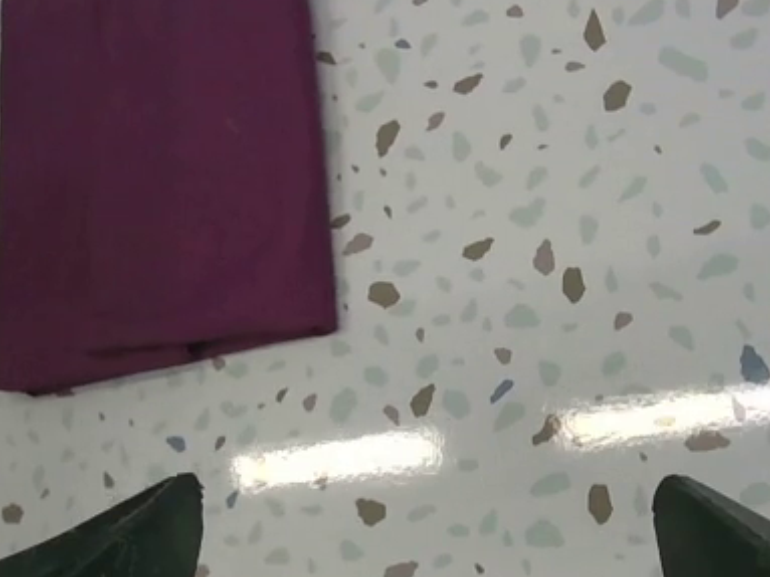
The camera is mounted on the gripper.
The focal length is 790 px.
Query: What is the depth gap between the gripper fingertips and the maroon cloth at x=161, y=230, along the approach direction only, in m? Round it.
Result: Approximately 0.32 m.
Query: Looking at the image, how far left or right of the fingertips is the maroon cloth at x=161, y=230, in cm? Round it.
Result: Roughly 17 cm left.
